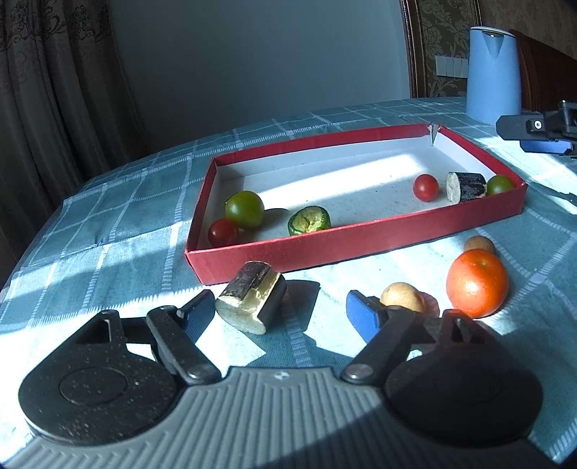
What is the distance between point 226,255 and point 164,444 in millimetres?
145

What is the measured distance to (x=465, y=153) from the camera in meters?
0.276

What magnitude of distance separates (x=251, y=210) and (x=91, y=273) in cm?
18.6

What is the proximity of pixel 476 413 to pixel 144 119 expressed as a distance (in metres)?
1.379

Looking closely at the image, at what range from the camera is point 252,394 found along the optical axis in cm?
5.2

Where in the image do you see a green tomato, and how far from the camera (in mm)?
(500, 185), 192 mm

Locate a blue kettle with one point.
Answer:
(493, 74)

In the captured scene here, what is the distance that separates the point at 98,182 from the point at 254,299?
1.788 feet

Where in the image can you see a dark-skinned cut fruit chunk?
[252,296]

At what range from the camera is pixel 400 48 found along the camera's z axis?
853 mm

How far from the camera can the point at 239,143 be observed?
0.454 metres

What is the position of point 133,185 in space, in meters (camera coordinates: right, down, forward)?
(-0.252, -0.072, 0.406)

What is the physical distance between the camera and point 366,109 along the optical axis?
1.866ft

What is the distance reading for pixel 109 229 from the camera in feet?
0.971

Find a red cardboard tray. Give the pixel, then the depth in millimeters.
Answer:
(357, 238), 180 millimeters

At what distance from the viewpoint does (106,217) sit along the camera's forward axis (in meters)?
0.329

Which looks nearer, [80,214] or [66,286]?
[66,286]

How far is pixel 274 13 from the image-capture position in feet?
2.706

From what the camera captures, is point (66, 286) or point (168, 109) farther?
point (168, 109)

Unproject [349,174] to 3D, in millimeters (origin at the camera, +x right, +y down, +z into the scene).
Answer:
(78, -62, 299)

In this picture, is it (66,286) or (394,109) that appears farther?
(394,109)
